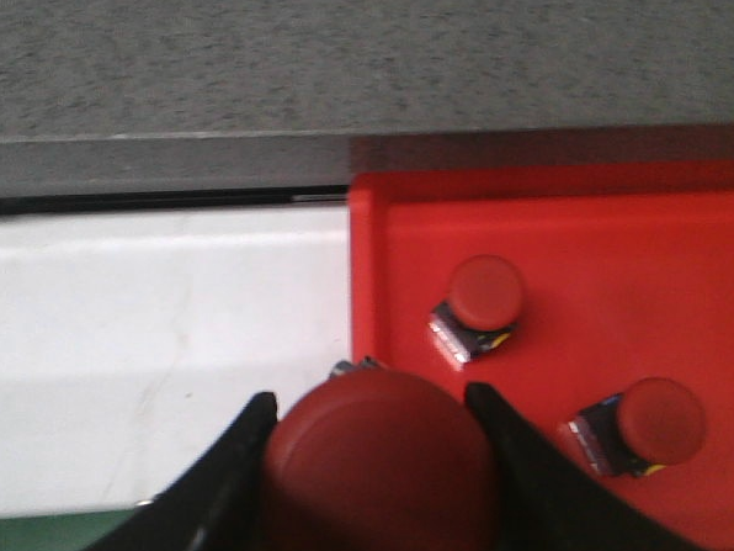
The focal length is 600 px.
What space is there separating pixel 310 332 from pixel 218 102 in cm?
14.1

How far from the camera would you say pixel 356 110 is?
1.013 ft

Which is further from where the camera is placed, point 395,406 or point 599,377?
point 599,377

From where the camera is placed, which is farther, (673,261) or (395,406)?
(673,261)

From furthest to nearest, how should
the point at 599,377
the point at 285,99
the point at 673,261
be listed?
the point at 673,261 > the point at 599,377 > the point at 285,99

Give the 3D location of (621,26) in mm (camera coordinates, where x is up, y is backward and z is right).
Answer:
(134, -328, 137)

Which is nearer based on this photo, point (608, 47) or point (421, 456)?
point (421, 456)

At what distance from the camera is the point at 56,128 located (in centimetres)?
30.4

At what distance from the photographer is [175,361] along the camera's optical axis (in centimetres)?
35.9

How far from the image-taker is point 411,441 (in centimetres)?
8.7

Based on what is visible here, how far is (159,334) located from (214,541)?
31.2 cm

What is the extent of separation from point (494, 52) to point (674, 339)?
19.5 centimetres

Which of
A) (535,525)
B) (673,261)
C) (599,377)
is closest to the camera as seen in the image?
(535,525)

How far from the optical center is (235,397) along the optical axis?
13.84 inches

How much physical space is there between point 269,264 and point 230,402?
0.087 m

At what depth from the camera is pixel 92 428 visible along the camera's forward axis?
34.4 cm

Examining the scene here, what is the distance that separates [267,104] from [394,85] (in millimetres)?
66

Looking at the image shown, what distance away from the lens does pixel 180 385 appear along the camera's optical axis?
35.4 centimetres

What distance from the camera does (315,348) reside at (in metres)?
0.362

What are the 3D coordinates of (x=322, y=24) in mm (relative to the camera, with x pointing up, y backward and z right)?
(136, -329, -24)

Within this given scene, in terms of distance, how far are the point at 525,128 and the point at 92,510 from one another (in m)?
0.301

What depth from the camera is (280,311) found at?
14.60 inches

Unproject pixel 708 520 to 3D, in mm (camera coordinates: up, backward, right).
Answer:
(-129, -324, 180)
